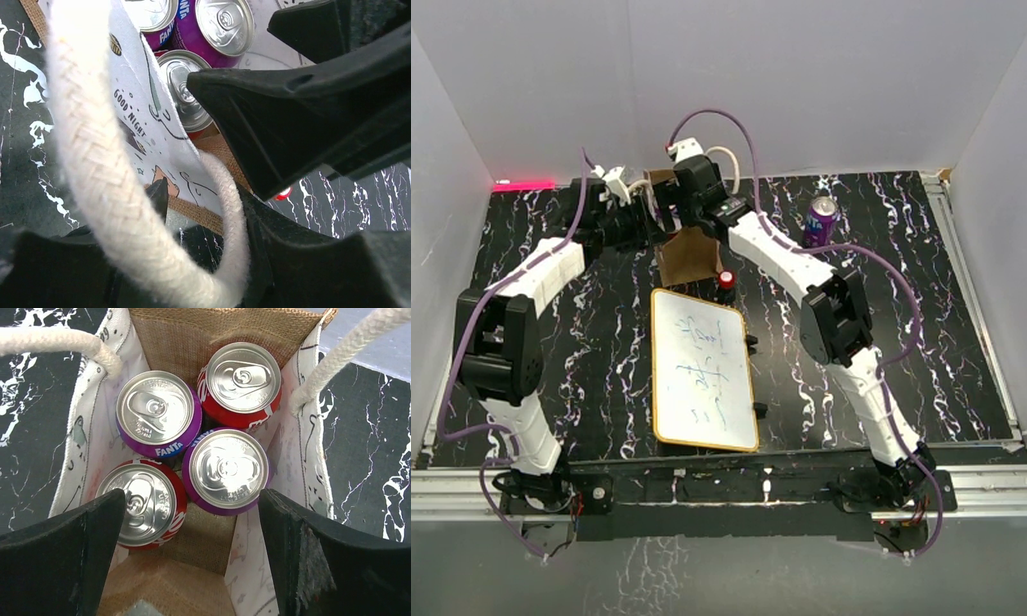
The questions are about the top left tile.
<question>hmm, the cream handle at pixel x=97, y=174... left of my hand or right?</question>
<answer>From what I can see, left.</answer>
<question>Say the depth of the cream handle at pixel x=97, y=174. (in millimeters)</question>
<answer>Roughly 57 millimeters.</answer>
